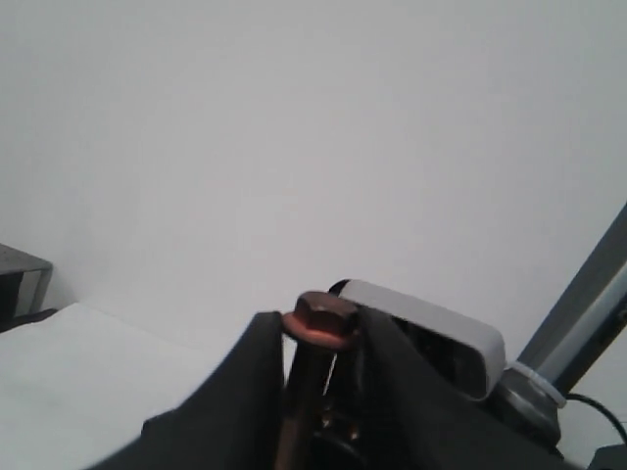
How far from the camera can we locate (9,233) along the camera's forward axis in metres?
0.798

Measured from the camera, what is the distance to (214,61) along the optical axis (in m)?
0.752

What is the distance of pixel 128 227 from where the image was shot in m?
0.773

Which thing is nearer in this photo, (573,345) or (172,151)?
(573,345)

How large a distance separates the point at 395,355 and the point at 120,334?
0.729 metres

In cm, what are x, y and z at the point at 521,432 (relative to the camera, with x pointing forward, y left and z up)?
(30.6, -13.0, -13.7)

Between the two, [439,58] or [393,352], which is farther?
[439,58]

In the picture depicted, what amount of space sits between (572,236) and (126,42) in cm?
73.4

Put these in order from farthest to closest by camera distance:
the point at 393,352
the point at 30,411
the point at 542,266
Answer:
1. the point at 542,266
2. the point at 30,411
3. the point at 393,352

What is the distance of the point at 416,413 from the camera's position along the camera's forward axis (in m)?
0.074

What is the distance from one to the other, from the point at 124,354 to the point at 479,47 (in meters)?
0.667

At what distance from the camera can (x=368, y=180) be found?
0.733 m

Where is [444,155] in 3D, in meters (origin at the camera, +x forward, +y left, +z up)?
(0.721, -0.194, 0.088)

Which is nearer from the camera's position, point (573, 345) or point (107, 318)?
point (573, 345)

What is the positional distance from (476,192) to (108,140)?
576 millimetres

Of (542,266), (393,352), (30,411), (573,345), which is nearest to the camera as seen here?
(393,352)

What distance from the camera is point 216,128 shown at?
2.476ft

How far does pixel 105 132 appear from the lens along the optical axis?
0.774 metres

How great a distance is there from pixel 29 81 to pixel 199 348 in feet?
1.660

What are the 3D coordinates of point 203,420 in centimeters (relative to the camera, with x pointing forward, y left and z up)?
(7.2, 1.6, -3.1)

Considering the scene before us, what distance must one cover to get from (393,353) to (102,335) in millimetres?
712

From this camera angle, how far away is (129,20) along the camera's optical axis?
763 mm

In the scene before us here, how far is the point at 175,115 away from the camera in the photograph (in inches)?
29.96
